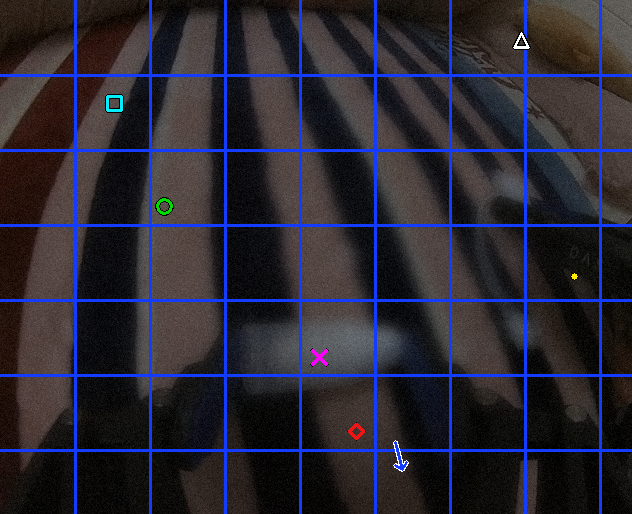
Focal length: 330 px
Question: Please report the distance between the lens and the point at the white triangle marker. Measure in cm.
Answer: 39

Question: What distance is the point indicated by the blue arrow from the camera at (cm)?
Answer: 11

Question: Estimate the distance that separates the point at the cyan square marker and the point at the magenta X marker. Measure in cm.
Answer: 24

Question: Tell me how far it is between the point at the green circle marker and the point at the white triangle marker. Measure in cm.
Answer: 59

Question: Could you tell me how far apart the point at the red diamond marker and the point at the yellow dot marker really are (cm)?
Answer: 21

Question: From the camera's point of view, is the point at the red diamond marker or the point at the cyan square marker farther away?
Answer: point at the cyan square marker

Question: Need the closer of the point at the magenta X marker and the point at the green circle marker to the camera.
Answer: point at the magenta X marker

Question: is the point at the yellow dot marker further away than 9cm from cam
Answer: Yes

